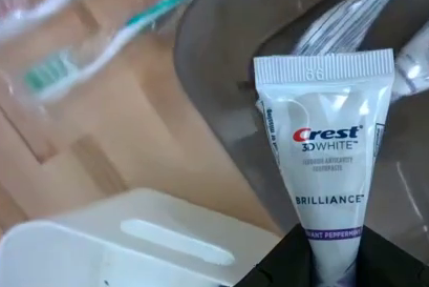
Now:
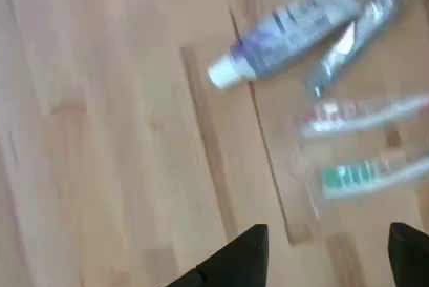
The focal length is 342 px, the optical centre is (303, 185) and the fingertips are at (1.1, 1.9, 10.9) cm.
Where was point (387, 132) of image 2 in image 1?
[79, 13]
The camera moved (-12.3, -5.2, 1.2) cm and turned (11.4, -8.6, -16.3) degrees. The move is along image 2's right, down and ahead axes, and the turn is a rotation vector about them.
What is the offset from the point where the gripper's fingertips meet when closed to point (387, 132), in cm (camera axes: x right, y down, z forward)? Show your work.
Match in image 1: (79, 13)
Lens distortion: small
Corrected for the turn = (79, 13) rotated by (-11.4, 8.6, 16.3) degrees = (199, 59)
Disparity in x = 199 - 387 = -188 px
Pixels from centre = 199 - 303 = -104 px
Depth = (focal length × move right - pixels from centre × move ahead) / disparity = (342 × (-12.3) - (-104) × 1.2) / (-188) = (-4206.6 - (-124.8)) / (-188) = -4081.8 / (-188) = 21.7 cm
Right of the camera = (x - centre x) × depth / focal length = (387 - 303) × 21.7 / 342 = 5.3 cm
Down from the camera = (y - centre y) × depth / focal length = (132 - 185) × 21.7 / 342 = -3.4 cm
Offset = (right, down, depth) - fingertips = (5.3, -3.4, 21.7) - (1.1, 1.9, 10.9) = (4.2, -5.3, 10.8) cm
Would closing now pinch that exact spot? no
